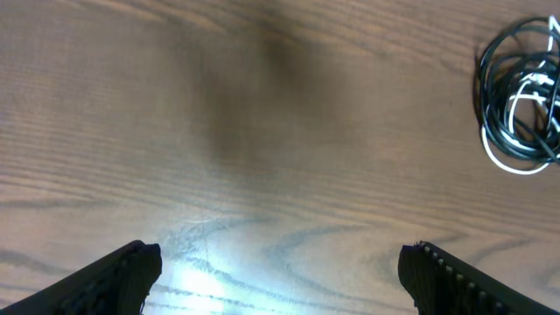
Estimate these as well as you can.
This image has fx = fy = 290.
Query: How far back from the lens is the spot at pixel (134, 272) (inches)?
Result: About 3.5 inches.
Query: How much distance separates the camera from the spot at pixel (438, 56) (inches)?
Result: About 12.6 inches.
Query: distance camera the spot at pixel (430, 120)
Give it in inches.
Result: About 12.4 inches.
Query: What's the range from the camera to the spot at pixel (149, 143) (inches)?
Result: About 10.6 inches.
